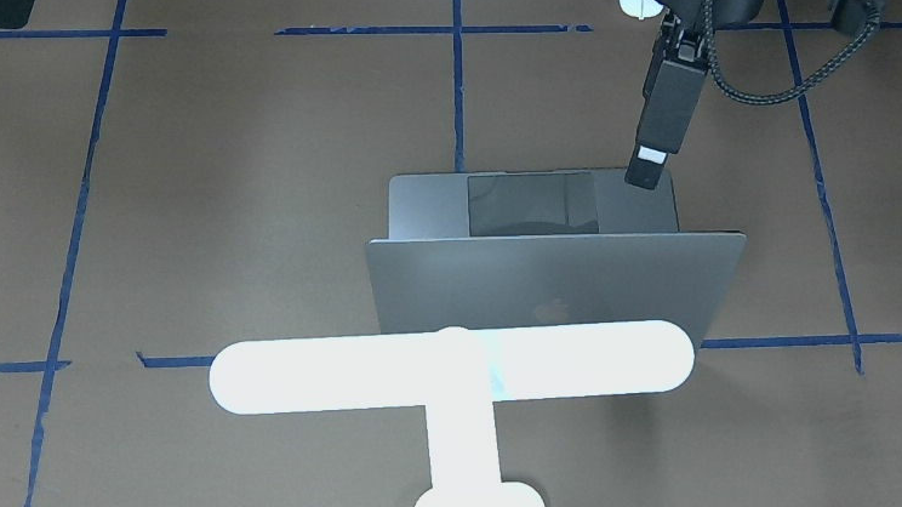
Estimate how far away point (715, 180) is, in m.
0.927
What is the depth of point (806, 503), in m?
0.787
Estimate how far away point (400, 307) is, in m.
0.719
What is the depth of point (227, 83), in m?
0.956
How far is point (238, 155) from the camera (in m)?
0.917
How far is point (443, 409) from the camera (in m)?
0.455
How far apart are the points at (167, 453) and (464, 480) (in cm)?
45.6
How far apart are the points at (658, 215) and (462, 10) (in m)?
0.350
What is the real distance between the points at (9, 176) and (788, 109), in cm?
86.4
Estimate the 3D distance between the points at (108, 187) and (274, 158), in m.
0.174
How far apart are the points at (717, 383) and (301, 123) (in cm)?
52.9
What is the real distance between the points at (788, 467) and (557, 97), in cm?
46.9
